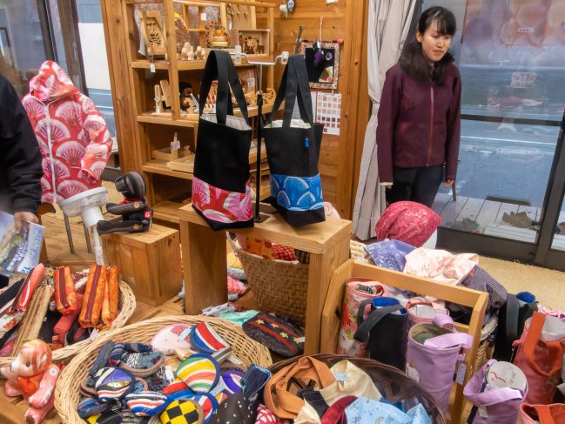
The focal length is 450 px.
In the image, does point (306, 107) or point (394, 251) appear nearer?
point (306, 107)

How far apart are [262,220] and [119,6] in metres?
2.28

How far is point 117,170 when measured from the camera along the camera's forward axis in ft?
15.5

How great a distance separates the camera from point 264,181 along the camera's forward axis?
3079 mm

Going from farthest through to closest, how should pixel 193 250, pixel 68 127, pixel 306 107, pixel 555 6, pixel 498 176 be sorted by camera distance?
pixel 498 176 > pixel 555 6 > pixel 68 127 > pixel 193 250 > pixel 306 107

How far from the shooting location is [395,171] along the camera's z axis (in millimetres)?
2551

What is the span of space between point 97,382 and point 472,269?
1030 millimetres

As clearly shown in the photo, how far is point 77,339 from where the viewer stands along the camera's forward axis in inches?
48.6

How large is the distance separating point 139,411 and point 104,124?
1.56 metres

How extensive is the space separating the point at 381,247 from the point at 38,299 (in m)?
1.03

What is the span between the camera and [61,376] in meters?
1.03

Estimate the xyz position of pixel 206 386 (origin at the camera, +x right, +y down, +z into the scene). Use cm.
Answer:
(-17, 39, 102)

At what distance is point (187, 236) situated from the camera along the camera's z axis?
4.07ft

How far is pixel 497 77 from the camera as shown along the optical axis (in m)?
2.99

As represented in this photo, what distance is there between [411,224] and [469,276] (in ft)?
1.38

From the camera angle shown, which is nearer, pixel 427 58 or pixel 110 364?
pixel 110 364

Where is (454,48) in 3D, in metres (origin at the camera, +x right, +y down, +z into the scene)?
(1.17, -1.11, 3.07)

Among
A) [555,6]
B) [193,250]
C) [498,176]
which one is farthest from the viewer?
[498,176]

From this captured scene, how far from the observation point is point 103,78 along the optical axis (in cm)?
456

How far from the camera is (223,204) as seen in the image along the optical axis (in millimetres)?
1043

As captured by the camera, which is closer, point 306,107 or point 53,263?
point 306,107

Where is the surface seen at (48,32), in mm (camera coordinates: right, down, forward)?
(-2299, -1761, 4422)

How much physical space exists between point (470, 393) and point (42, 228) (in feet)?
4.20
